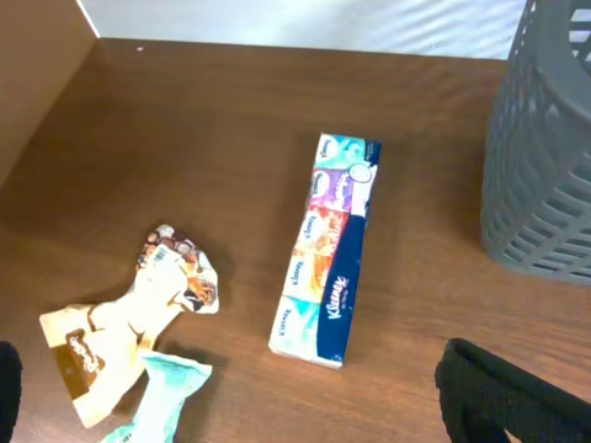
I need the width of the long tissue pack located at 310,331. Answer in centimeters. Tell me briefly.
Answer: Around 6.9 cm across.
